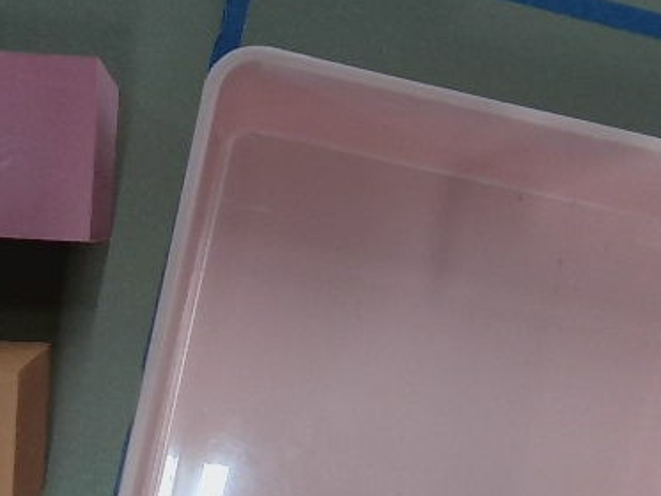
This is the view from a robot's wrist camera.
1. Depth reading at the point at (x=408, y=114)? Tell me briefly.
Close to 258 millimeters.
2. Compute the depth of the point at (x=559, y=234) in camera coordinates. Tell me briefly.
349 millimeters from the camera.
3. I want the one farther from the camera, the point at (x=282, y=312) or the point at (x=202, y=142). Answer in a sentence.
It would be the point at (x=282, y=312).
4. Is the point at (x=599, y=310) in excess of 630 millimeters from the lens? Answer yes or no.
no
